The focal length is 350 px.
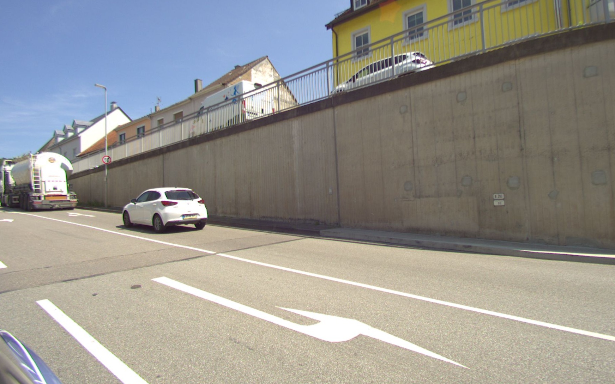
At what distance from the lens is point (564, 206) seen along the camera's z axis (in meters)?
7.64

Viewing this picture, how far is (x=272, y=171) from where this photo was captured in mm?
13526

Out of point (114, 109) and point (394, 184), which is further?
point (114, 109)

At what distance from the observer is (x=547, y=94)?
7.81 meters

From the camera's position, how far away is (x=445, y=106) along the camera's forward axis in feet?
30.3

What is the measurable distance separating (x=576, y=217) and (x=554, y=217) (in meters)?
0.39

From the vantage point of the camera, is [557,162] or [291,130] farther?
[291,130]

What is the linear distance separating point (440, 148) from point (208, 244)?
6.96m

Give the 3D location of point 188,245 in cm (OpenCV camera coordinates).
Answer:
(-333, 146, 995)

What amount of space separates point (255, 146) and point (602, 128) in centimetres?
1078

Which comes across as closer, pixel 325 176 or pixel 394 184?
pixel 394 184

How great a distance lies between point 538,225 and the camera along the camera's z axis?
7854 mm

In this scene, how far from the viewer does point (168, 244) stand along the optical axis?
1020 cm

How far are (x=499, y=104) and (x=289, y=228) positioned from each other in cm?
745

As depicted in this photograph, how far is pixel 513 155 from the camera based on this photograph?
26.9 ft

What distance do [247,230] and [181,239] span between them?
2.46 metres

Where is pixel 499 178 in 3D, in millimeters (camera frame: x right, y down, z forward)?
(4595, -311, 8372)

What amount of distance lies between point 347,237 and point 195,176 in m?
9.97

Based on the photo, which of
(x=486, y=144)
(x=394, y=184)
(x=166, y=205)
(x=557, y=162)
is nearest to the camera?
(x=557, y=162)

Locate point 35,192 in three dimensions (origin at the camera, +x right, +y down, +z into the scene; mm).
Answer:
(-16845, 28, 21887)

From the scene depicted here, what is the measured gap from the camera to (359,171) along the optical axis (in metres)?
10.9

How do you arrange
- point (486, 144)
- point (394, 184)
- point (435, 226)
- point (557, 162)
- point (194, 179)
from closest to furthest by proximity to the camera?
point (557, 162) → point (486, 144) → point (435, 226) → point (394, 184) → point (194, 179)

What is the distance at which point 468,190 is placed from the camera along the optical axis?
349 inches
